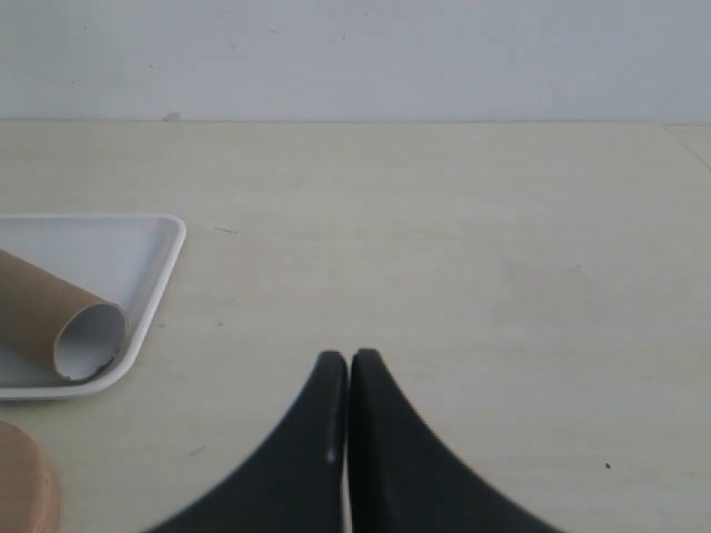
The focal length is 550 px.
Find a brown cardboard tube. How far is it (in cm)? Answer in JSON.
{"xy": [58, 324], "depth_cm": 31.7}
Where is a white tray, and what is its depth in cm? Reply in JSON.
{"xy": [119, 255], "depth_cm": 44.2}
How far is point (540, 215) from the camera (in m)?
0.489
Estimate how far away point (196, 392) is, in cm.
33.2
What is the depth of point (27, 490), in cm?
25.9
